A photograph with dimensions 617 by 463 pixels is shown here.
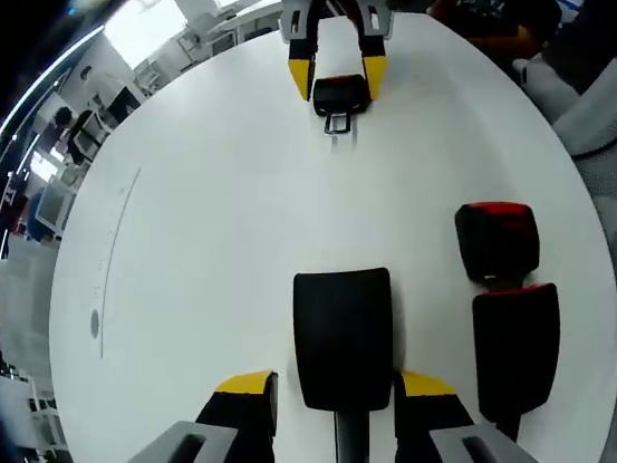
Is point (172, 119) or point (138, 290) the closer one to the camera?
point (138, 290)

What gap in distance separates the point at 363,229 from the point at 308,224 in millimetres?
38

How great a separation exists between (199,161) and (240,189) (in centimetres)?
9.1

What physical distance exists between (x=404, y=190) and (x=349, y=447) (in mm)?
172

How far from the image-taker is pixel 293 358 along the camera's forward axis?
0.431 feet

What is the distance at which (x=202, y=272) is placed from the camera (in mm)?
179

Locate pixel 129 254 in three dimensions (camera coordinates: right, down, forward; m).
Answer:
(-0.221, 0.020, 0.230)

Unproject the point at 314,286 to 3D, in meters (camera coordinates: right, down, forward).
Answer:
(0.003, 0.027, 0.114)

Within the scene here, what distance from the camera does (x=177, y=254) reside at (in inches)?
7.76

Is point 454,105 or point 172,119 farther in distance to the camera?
point 172,119

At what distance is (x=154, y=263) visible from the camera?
0.205m

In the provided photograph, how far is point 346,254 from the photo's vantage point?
14.9 cm

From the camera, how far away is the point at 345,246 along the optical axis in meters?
0.151

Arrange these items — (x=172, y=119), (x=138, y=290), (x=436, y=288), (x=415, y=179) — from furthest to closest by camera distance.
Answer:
(x=172, y=119)
(x=138, y=290)
(x=415, y=179)
(x=436, y=288)

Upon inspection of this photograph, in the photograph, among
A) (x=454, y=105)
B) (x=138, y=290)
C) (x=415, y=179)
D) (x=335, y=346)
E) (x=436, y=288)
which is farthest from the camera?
(x=138, y=290)

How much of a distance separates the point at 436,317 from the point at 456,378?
4.1cm

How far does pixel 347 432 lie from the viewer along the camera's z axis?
95mm

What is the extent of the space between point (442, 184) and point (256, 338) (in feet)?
0.553

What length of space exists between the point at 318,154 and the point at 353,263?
99 millimetres

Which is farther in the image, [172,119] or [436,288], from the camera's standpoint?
[172,119]

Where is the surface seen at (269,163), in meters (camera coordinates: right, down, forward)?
(-0.035, -0.061, 0.204)

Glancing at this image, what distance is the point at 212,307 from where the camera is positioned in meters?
0.164

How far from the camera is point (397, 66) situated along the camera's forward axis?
226 millimetres
